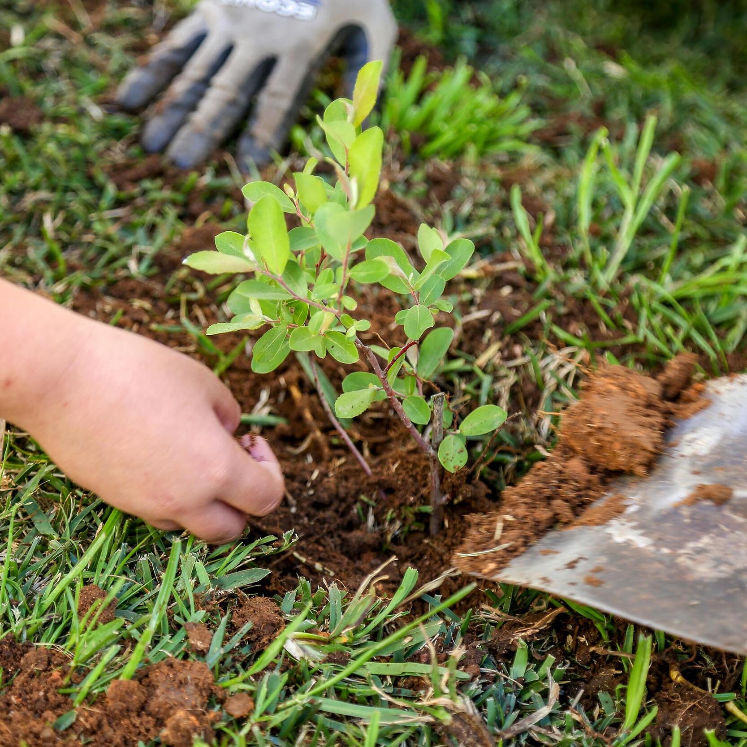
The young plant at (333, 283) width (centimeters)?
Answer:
My estimate is 11.5 centimetres.
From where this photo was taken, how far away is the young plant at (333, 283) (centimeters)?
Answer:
Its depth is about 43.7 centimetres.
